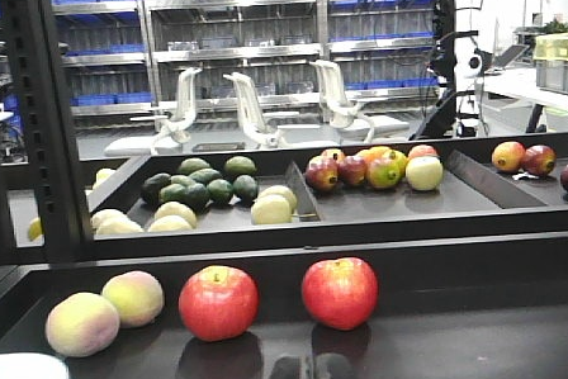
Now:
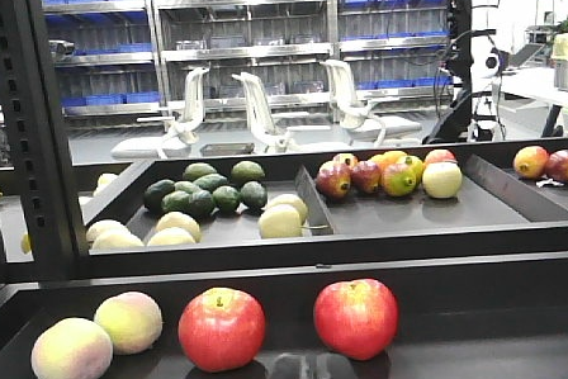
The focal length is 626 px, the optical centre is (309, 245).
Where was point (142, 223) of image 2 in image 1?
[140, 214]
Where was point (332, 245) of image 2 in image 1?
[319, 229]
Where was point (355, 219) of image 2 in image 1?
[342, 209]
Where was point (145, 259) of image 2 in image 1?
[146, 243]
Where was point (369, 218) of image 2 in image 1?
[355, 208]
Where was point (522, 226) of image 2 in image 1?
[493, 212]
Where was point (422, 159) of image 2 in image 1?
[406, 153]
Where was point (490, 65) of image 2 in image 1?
[472, 65]
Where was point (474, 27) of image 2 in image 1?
[458, 28]
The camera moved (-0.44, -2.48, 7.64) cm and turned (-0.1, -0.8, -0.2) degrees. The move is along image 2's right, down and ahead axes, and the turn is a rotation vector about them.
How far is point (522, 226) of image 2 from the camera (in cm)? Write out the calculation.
Same point in image 1: (493, 212)
Lens distortion: small
With the camera's turn undone = (493, 212) rotated by (0.1, 0.8, 0.2) degrees = (503, 211)
Shift in x = 503 - 522 = -19 px
Pixels from centre = 503 - 309 = 194 px
Depth = (focal length * move right - pixels from centre * move ahead) / shift = (626 * (-0.44) - 194 * 7.64) / (-19) = (-275.44 - 1482.16) / (-19) = -1757.6 / (-19) = 92.5 cm
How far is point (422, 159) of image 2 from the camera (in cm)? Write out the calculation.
Same point in image 1: (406, 153)
Lens distortion: small
With the camera's turn undone = (406, 153) rotated by (0.1, 0.8, 0.2) degrees = (415, 152)
Shift in x = 415 - 422 = -7 px, too small to triangulate
Estimated depth ~ 157.6 cm
